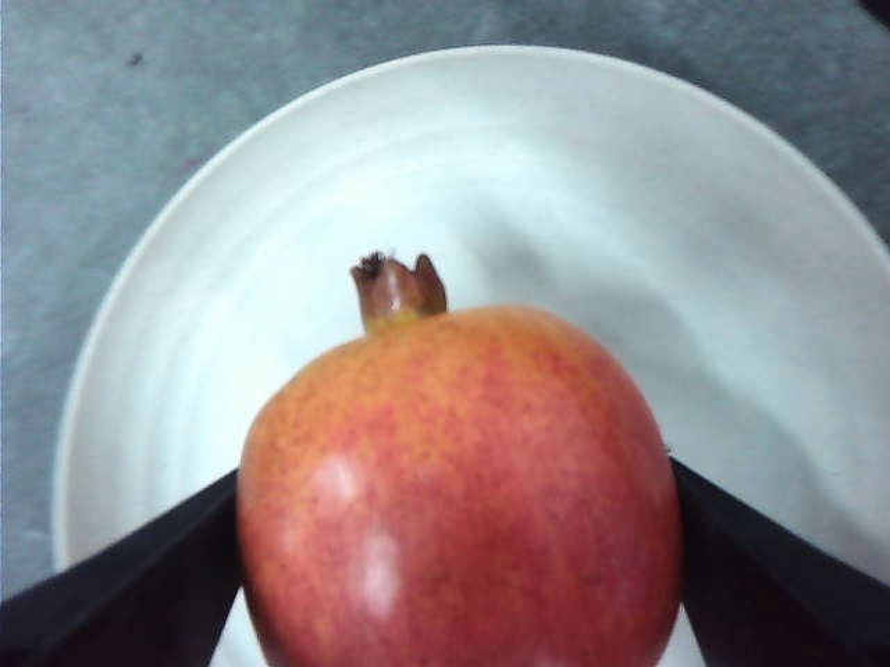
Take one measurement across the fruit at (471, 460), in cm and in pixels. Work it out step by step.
Actual span ≈ 6.7 cm
Opposite edges: (242, 460), (668, 460)
Span in the image = 668 - 242 = 426 px
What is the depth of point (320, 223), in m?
0.169
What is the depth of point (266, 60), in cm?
18.6
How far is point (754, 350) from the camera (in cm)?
15.2
